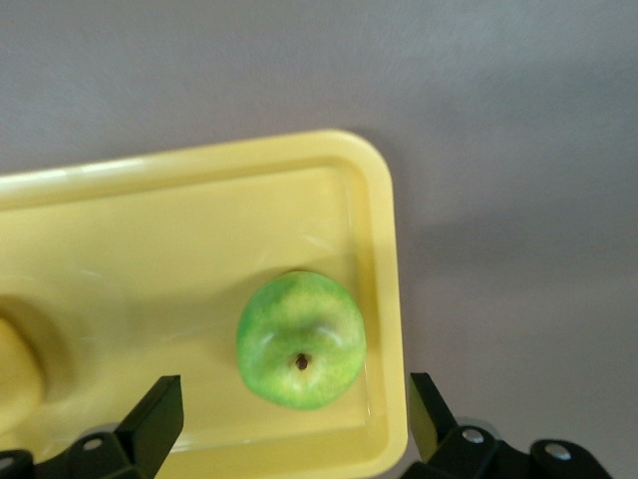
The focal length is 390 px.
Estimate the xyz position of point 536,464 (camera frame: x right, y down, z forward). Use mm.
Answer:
(53, 55, 94)

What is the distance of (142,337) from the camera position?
0.272 m

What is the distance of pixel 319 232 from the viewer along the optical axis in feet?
0.827

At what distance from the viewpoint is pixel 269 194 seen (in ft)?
0.794

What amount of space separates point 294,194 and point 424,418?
155 mm

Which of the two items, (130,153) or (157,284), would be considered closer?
(130,153)

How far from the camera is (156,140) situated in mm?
236

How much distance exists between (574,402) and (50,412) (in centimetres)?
41.7

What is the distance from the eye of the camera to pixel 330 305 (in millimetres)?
219

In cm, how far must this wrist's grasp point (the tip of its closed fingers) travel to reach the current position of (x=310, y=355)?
4.8

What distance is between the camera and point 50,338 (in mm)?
268

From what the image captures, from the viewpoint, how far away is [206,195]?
240 mm

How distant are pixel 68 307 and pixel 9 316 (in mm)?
40

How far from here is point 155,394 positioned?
0.132 meters

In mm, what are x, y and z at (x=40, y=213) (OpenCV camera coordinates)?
(-175, -17, 238)

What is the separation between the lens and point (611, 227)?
26.8 cm

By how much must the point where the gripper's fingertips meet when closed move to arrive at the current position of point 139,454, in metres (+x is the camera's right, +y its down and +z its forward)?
(-0.043, 0.004, -0.050)

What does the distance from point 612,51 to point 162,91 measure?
27.1 centimetres

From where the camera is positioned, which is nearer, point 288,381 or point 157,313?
point 288,381

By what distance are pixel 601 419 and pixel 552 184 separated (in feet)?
0.721

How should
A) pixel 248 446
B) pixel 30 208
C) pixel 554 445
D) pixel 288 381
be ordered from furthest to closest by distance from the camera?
pixel 248 446 > pixel 30 208 > pixel 288 381 > pixel 554 445

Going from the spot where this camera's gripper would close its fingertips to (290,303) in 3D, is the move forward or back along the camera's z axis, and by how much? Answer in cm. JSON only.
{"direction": "forward", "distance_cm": 5.2}

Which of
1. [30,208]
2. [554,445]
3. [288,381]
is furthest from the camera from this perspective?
[30,208]

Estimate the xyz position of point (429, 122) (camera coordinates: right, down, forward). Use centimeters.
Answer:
(6.7, -7.4, 24.0)

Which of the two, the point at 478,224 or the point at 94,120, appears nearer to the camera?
the point at 94,120

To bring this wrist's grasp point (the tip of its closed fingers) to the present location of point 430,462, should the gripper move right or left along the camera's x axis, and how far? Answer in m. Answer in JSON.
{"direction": "right", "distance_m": 0.037}

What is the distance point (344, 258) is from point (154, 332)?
14.4 centimetres
